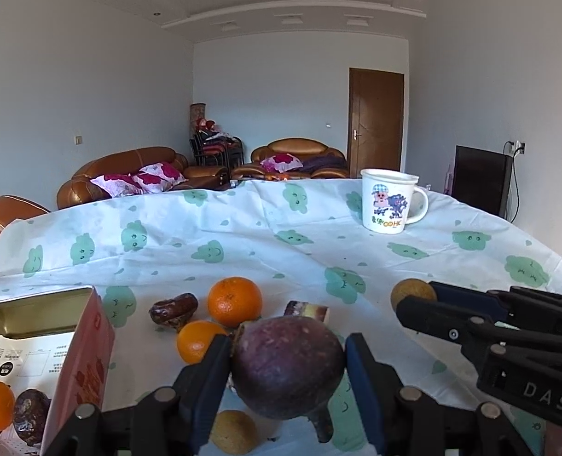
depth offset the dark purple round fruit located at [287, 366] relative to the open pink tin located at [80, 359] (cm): -3.7
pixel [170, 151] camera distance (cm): 356.3
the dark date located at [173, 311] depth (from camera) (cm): 20.8
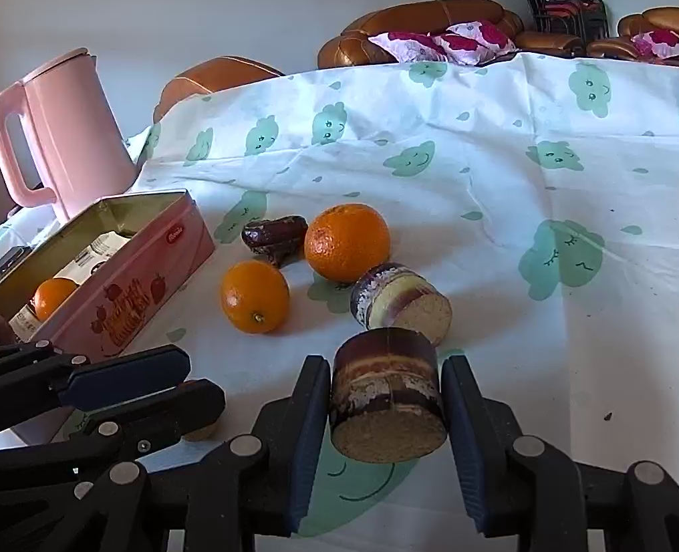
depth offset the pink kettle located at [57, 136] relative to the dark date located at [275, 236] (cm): 17.5
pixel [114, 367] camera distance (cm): 14.4
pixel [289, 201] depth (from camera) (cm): 32.0
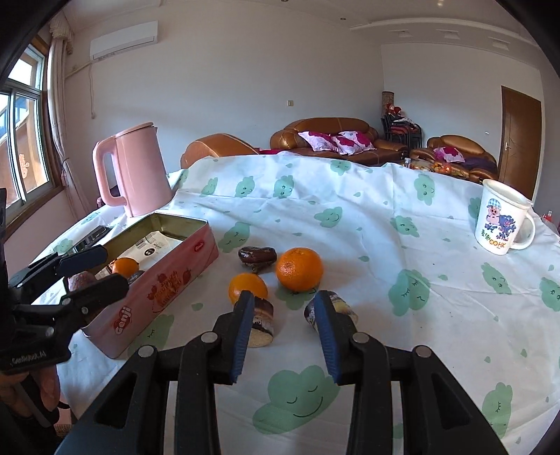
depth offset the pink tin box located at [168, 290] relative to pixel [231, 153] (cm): -108.2
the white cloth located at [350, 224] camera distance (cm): 31.1
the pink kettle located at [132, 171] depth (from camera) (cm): 38.9
